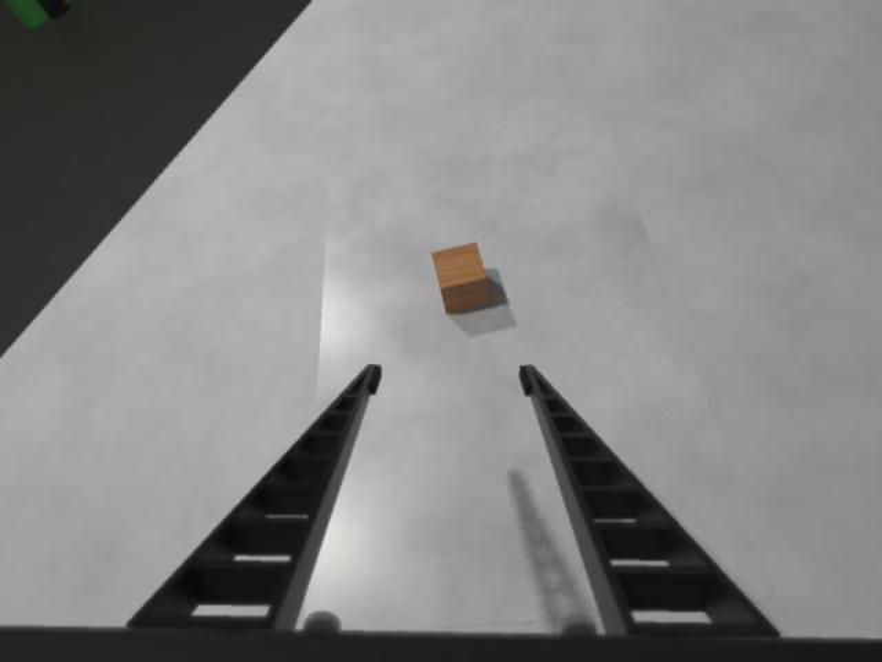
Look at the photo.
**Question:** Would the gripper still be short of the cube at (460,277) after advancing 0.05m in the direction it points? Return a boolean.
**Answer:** true

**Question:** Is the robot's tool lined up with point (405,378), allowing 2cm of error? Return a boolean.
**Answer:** false

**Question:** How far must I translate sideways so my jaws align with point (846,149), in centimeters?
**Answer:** right: 26

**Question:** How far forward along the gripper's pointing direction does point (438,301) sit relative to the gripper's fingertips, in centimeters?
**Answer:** 14

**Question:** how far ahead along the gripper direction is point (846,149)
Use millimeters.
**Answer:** 199

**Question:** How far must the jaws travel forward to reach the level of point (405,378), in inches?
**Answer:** 4

